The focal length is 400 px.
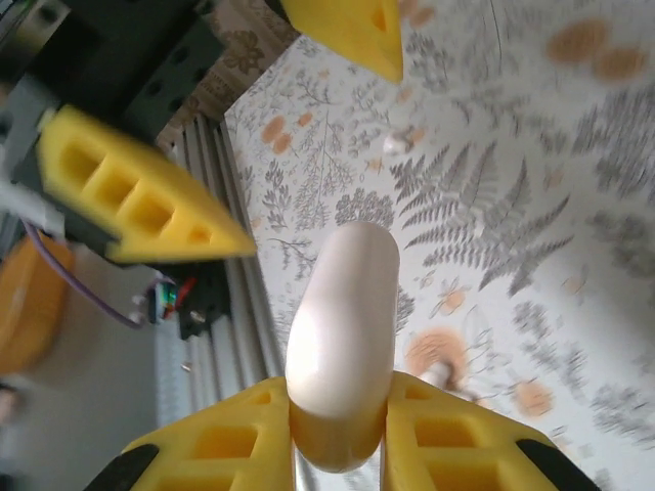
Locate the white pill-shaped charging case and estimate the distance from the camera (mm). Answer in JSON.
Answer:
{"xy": [343, 327], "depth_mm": 74}

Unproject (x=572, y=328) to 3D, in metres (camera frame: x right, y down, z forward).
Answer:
(0.131, 0.045, 0.214)

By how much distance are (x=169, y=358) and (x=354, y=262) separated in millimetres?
399

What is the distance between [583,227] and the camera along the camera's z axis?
232 millimetres

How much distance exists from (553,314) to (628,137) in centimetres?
11.9

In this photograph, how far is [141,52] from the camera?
0.454ft

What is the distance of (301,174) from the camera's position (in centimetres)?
42.6

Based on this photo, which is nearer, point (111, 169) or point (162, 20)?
point (111, 169)

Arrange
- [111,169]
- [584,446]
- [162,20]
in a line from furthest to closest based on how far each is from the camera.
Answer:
[584,446] > [162,20] > [111,169]

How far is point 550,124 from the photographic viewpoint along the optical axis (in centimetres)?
27.4

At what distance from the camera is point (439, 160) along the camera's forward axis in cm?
32.0

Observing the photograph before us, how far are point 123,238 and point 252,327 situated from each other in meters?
0.28

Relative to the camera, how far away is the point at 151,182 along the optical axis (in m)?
0.11

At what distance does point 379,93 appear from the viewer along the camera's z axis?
404mm

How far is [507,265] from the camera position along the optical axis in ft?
0.82

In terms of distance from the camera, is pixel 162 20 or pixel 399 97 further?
pixel 399 97

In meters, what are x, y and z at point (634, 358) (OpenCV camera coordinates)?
(0.148, 0.055, 0.193)

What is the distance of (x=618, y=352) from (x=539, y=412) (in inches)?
1.95
